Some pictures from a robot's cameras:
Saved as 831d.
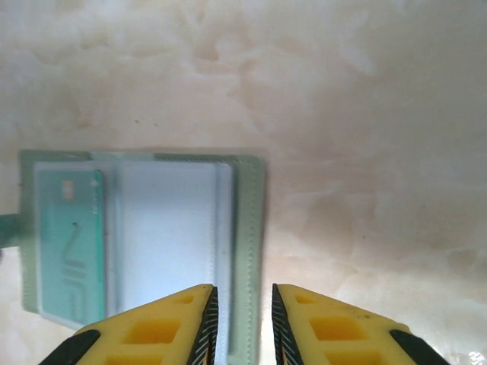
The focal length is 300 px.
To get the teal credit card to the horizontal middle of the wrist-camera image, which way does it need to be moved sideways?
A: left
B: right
B
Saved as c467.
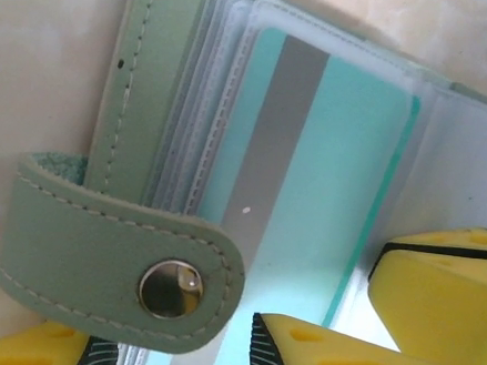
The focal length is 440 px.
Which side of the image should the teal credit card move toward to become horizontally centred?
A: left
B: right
A
